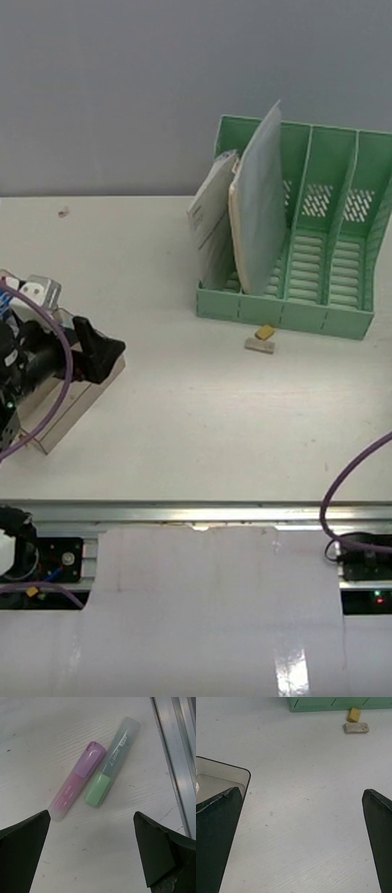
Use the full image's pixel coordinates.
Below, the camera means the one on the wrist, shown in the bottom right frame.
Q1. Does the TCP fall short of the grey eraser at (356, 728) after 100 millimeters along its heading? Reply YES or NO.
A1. YES.

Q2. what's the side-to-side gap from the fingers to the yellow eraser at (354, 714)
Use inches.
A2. Maybe 3.9 inches to the right.

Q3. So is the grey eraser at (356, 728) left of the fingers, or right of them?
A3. right

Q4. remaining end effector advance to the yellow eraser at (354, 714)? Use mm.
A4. Looks like 303 millimeters.

